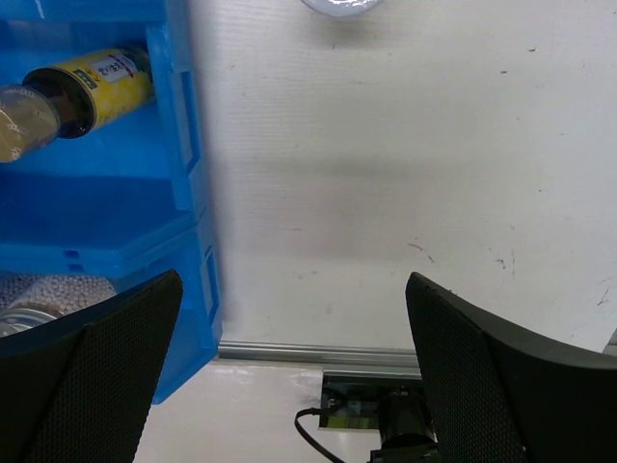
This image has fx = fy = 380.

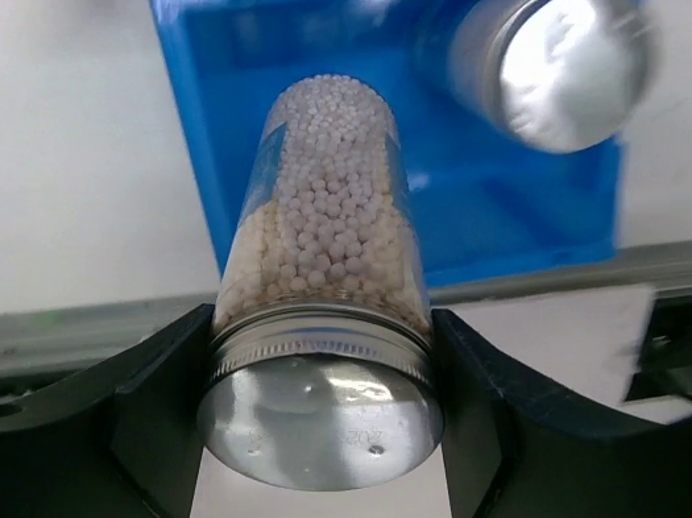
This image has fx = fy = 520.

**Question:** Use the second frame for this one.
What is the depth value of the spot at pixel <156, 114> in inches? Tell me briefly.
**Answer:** 12.6 inches.

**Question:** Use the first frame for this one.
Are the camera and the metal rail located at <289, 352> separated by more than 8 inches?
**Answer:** yep

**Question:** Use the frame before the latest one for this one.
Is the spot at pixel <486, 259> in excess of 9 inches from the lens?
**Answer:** yep

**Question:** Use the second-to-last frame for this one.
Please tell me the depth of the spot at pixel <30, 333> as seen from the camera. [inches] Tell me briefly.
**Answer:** Approximately 3.4 inches.

